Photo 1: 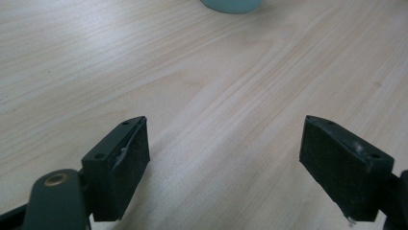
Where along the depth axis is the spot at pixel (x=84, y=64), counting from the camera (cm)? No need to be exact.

14 cm

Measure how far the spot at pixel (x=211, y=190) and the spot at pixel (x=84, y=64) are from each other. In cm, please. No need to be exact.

11 cm

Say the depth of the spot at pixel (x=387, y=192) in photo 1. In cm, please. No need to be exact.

6 cm

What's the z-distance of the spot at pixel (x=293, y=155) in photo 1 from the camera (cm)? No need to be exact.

13 cm

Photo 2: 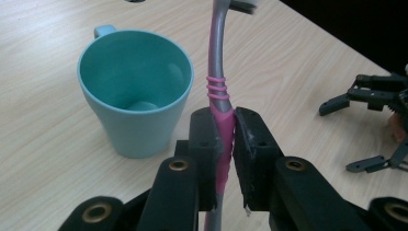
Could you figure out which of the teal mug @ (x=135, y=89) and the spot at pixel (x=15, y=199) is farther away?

The teal mug @ (x=135, y=89)

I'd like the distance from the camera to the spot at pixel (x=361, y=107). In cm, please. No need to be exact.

37 cm

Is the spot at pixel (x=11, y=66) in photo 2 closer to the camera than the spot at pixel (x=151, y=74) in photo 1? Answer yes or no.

No

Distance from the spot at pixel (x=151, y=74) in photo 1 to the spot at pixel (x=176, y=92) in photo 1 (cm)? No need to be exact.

2 cm

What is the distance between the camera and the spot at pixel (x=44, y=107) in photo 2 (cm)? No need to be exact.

25 cm

